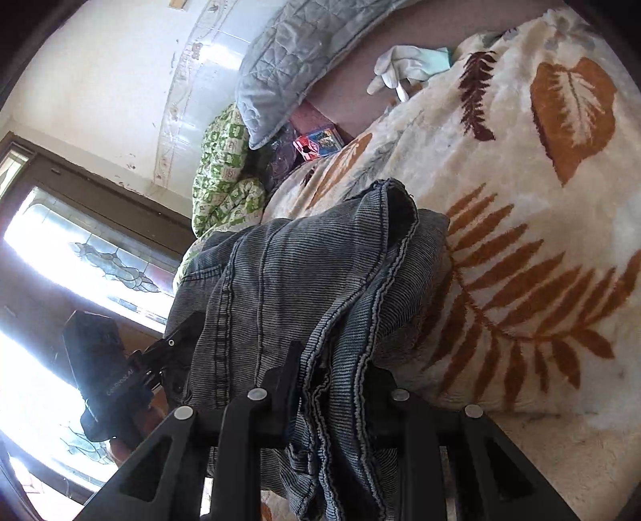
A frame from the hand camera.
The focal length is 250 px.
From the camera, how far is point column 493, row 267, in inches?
4.8 inches
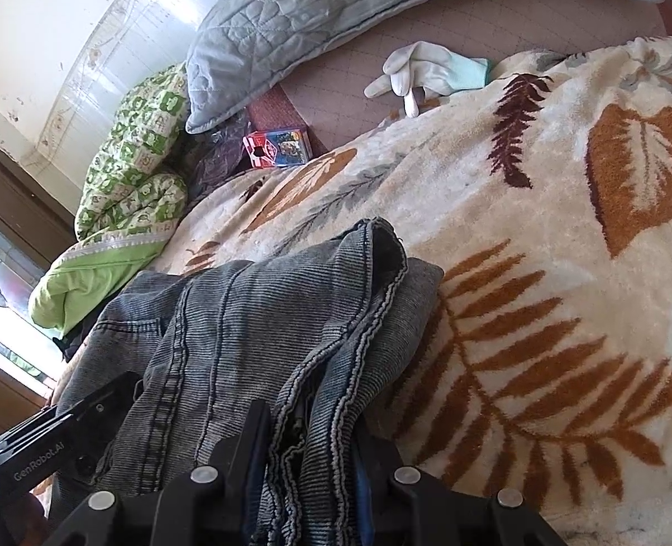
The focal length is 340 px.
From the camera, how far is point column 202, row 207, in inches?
21.0 inches
